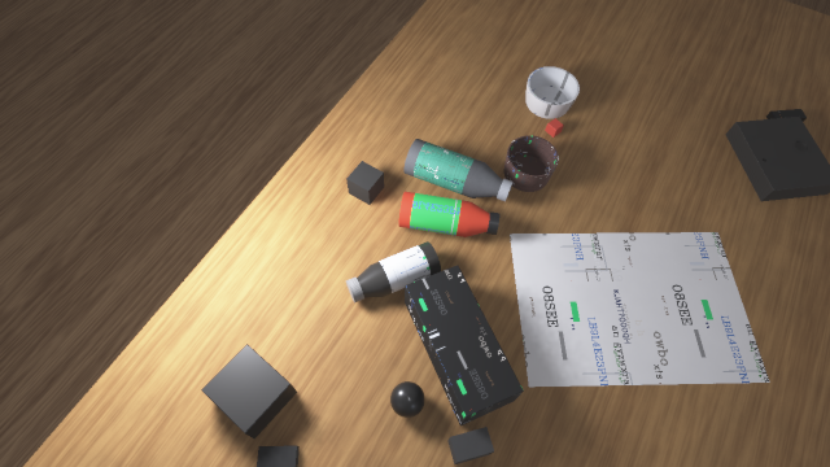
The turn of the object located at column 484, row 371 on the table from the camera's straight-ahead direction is 26°.
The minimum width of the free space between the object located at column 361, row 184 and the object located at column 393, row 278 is 9.9 cm.
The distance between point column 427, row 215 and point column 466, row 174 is 8.3 cm.
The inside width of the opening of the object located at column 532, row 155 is 6.9 cm.
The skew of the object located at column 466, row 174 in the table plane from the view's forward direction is 69°.
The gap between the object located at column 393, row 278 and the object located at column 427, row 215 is 2.1 cm.
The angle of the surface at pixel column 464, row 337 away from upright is 90°.
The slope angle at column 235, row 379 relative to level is 0°.
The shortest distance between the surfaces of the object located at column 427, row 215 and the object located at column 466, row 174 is 1.4 cm.
